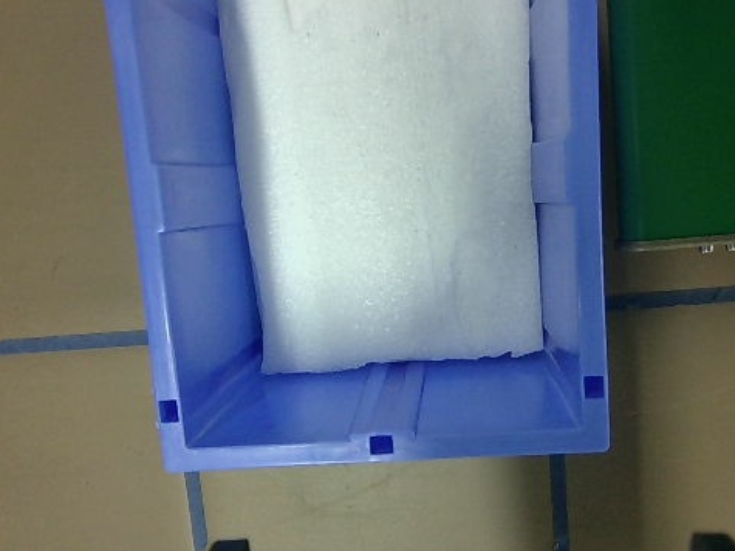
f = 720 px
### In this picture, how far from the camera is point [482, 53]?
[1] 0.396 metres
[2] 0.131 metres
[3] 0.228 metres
[1]

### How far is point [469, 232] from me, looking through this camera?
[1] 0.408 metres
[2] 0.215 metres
[1]

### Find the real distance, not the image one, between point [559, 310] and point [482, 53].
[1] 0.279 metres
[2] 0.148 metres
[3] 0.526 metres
[2]

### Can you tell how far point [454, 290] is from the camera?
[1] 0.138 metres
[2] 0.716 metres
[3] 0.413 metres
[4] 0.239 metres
[3]

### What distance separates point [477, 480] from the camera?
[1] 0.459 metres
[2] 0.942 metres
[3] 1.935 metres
[1]

